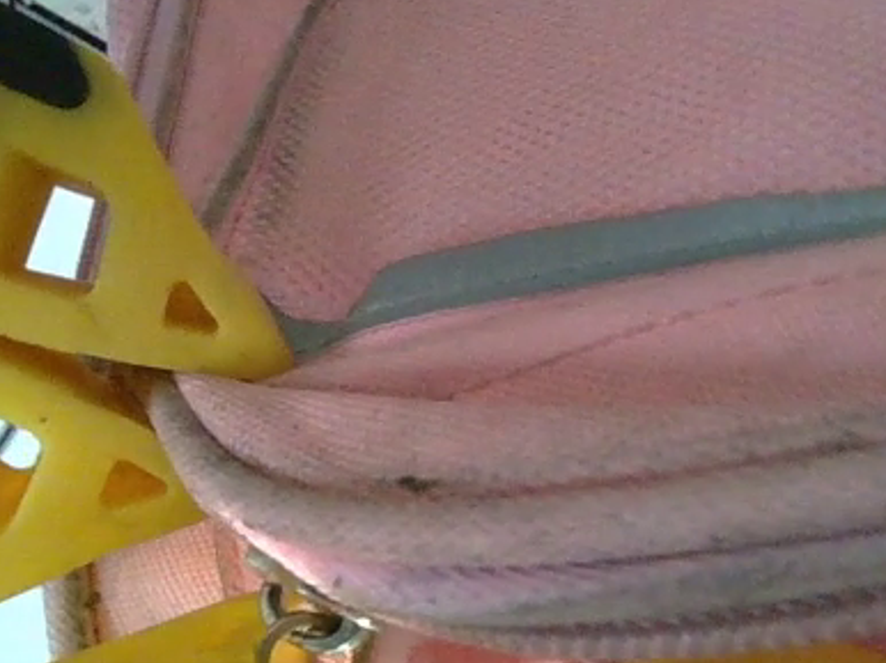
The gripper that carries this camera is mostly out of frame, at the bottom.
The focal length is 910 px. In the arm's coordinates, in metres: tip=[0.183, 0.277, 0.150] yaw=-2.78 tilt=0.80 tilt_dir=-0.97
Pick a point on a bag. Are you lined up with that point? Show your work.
Bag: pixel (572, 154)
Where the gripper would land if lowered straight down: (451, 635)
Error right in the picture ≈ 0.015 m
Error up in the picture ≈ 0.056 m
Picture right, in the arm's axes = (cos(yaw), sin(yaw)) = (cos(-2.78), sin(-2.78)) = (-0.935, -0.354)
Picture up, in the arm's axes = (-sin(yaw), cos(yaw)) = (0.354, -0.935)
Move = error right × picture right + error up × picture up = 0.015 × (-0.935, -0.354) + 0.056 × (0.354, -0.935) = (0.006, -0.058) m
Goal = tip + move = (0.183, 0.277) + (0.006, -0.058) = (0.189, 0.219) m
Length of the move = √(0.006² + (-0.058)²) = 0.058 m
Lined up (within 0.02 m)? 0.058 ≥ 0.02, so no
